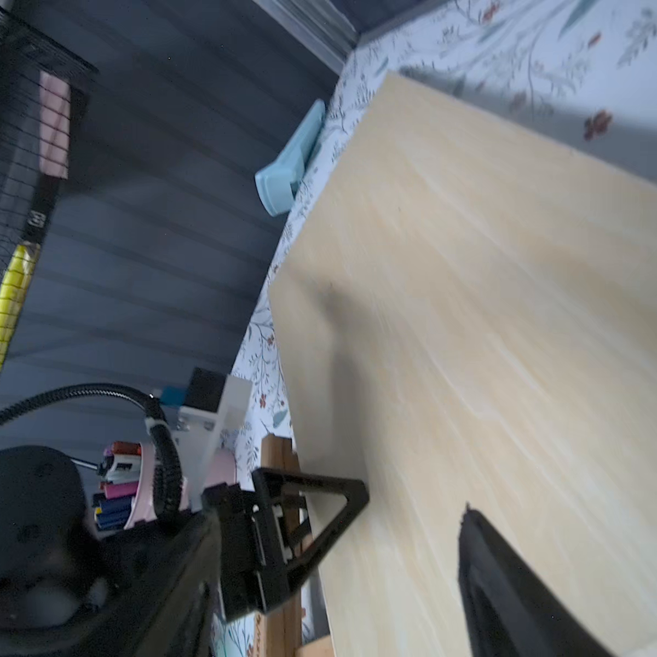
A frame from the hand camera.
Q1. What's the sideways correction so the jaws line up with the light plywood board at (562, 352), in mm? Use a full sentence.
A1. The horizontal offset in the image from the tool tip to the light plywood board at (562, 352) is 102 mm right.

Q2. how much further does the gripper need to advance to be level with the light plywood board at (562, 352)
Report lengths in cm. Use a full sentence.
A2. The forward offset of the light plywood board at (562, 352) from the gripper's fingertips along the tool axis is 8.8 cm.

